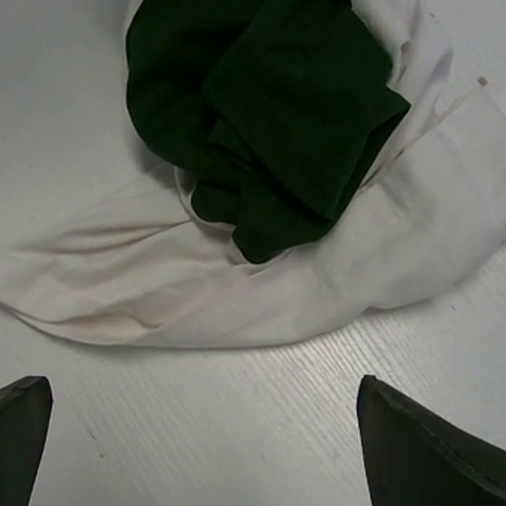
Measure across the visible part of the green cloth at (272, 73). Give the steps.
Real span ~ 12.5 cm
Endpoints: (153, 149), (358, 19)
Span in the image = sqrt((358 - 153)**2 + (149 - 19)**2) = 243 px
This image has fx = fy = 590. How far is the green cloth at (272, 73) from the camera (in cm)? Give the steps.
Distance = focal length * real span / span in the image = 590 * 12.5 / 243 = 30.3 cm
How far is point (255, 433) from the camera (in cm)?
33.8
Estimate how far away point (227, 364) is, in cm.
34.5
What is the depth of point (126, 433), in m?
0.341
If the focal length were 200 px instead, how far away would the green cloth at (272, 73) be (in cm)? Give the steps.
Distance = focal length * real span / span in the image = 200 * 12.5 / 243 = 10.3 cm
